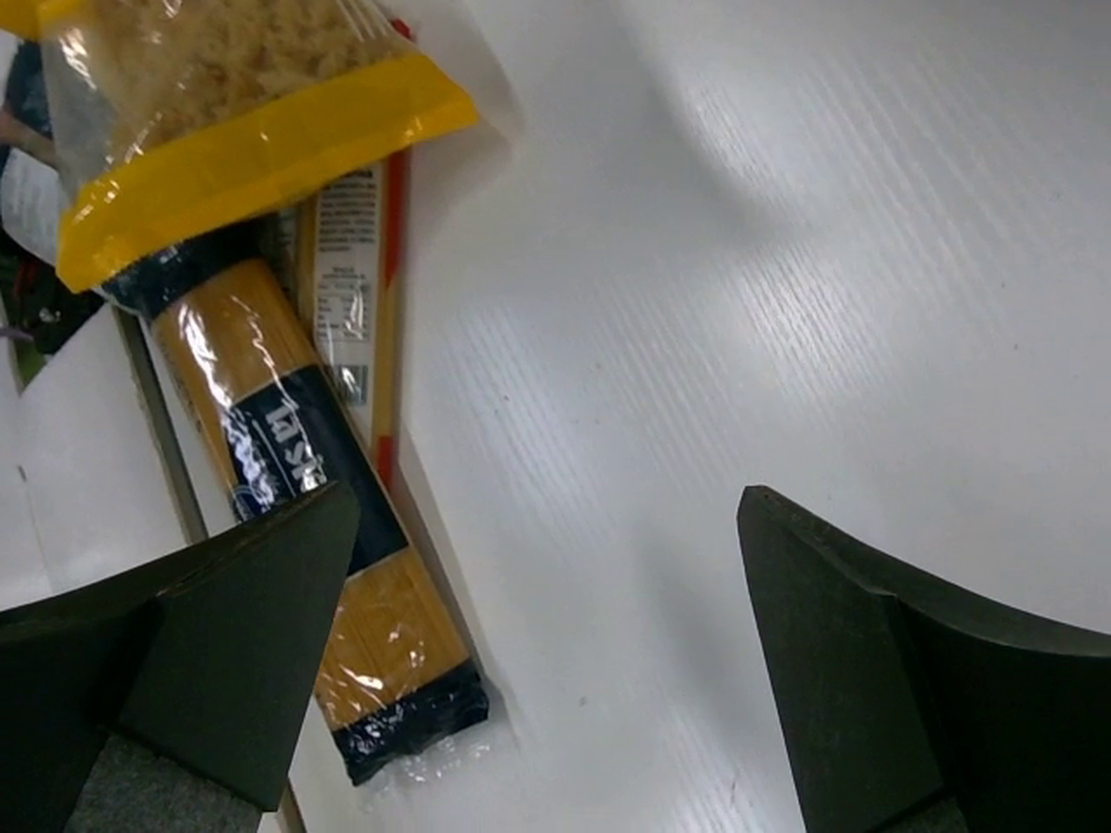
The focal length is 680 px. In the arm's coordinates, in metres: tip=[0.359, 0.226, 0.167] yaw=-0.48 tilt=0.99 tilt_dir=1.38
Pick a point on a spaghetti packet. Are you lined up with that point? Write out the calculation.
Spaghetti packet: at (374, 625)
Going straight down, the gripper lands at: (703, 477)
Offset right in the picture ≈ -0.149 m
Offset up in the picture ≈ -0.071 m
Picture right, in the arm's axes = (cos(yaw), sin(yaw)) = (cos(-0.48), sin(-0.48)) = (0.887, -0.462)
Picture up, in the arm's axes = (-sin(yaw), cos(yaw)) = (0.462, 0.887)
Move = offset right * picture right + offset up * picture up = -0.149 * (0.887, -0.462) + (-0.071) * (0.462, 0.887) = (-0.165, 0.006) m
New position = tip + move = (0.359, 0.226) + (-0.165, 0.006) = (0.194, 0.232) m
Length of the move = sqrt((-0.165)^2 + 0.006^2) = 0.165 m
Lined up (within 0.02 m)? 0.165 >= 0.02, so no
